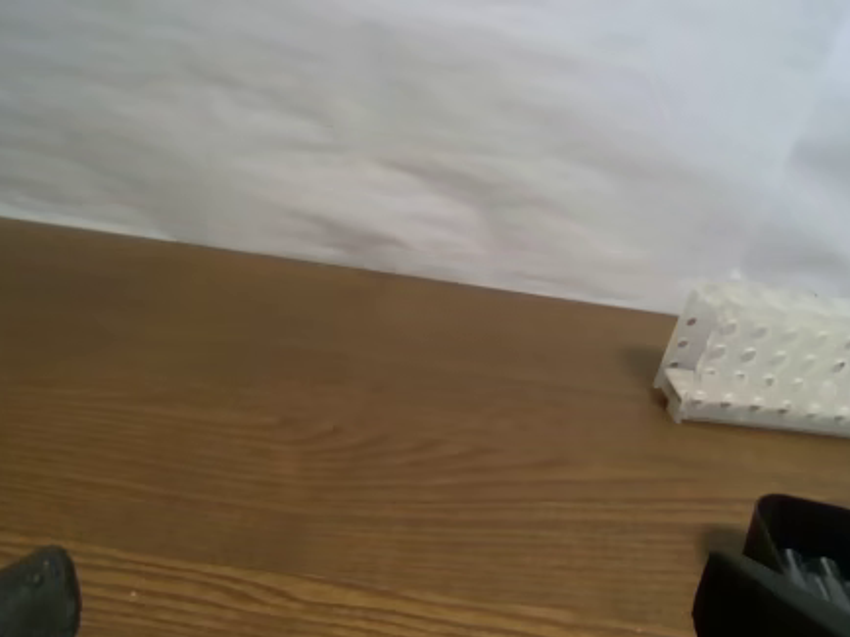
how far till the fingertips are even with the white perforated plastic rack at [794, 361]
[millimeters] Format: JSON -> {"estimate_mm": 328}
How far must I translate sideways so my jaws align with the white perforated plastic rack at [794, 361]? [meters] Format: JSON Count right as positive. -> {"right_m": 0.276}
